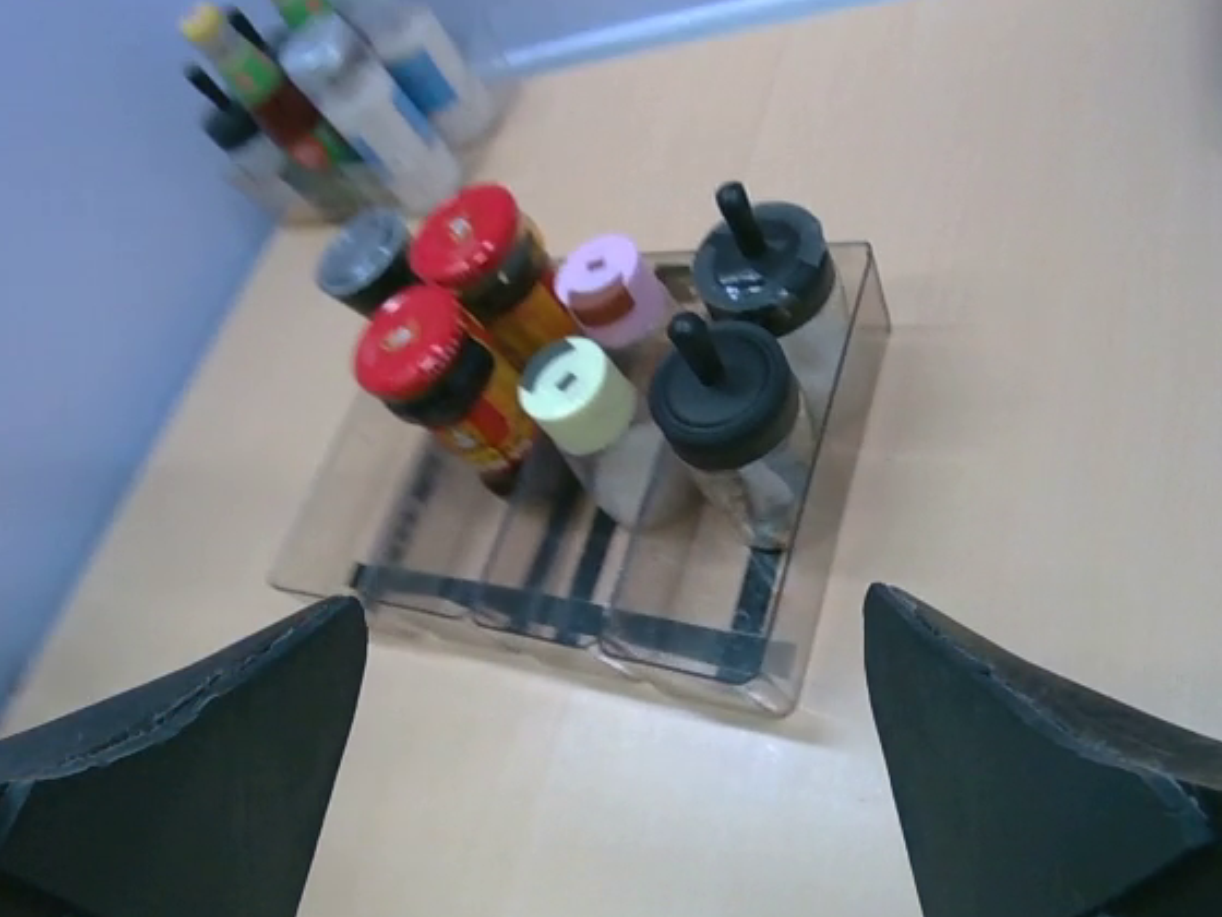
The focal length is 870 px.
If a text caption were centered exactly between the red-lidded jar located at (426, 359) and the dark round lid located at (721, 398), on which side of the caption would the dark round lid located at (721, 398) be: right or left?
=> right
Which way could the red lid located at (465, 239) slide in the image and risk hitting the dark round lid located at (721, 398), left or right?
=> right
